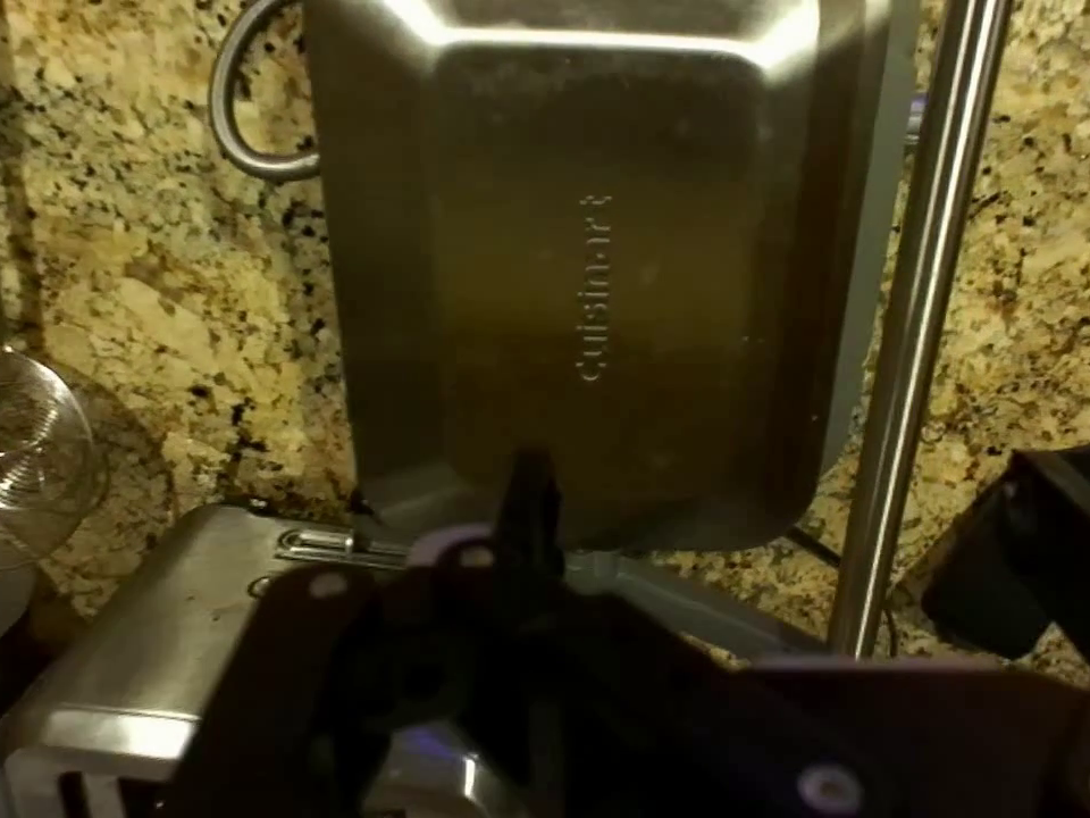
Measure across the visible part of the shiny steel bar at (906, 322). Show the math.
True size ≈ 1.9 cm
Endpoints: (885, 318), (941, 330)
Size in pixels = √((941 - 885)² + (330 - 318)²) = 57 px
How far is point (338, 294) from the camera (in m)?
0.35
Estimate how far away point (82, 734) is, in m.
0.39
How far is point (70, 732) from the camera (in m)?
0.39
